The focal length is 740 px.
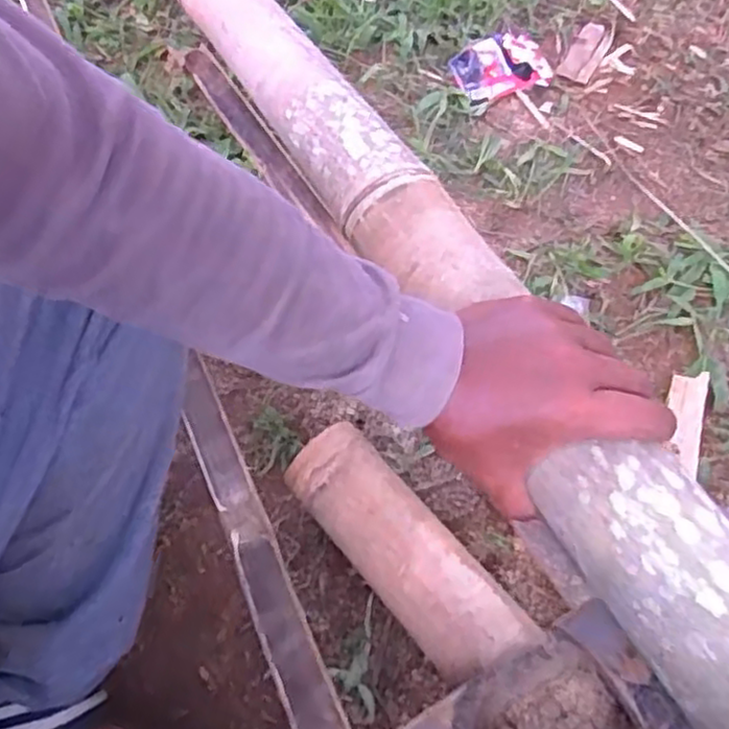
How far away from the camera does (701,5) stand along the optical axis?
0.983 metres

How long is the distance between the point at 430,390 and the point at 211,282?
136 millimetres

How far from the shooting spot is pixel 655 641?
0.386 m

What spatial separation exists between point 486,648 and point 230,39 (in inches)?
21.26

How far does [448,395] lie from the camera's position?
1.329ft

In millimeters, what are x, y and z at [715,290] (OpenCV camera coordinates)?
(348, -76, 732)

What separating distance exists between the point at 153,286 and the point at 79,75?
3.85 inches

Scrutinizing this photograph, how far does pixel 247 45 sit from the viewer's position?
61.9cm

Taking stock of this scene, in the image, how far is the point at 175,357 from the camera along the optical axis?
491mm

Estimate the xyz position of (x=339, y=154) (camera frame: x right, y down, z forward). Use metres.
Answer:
(-0.019, -0.161, 0.543)

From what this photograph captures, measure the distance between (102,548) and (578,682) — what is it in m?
0.306

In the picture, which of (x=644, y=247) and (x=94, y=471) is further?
(x=644, y=247)

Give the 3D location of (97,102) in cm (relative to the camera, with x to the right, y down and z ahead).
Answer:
(-10.8, -10.7, 28.6)

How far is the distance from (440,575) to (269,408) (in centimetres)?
21.8

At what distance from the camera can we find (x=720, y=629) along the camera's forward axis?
368mm

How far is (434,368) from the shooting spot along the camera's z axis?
40.9 centimetres

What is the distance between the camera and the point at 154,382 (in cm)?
48.0

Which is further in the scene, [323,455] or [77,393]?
[323,455]

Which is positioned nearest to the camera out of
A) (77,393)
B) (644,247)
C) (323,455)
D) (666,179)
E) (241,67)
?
(77,393)

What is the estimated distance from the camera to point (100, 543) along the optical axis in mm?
461

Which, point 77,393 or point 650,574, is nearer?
point 650,574

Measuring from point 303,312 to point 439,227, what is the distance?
0.169 metres

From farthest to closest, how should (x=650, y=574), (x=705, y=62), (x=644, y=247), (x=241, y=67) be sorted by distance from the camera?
(x=705, y=62), (x=644, y=247), (x=241, y=67), (x=650, y=574)
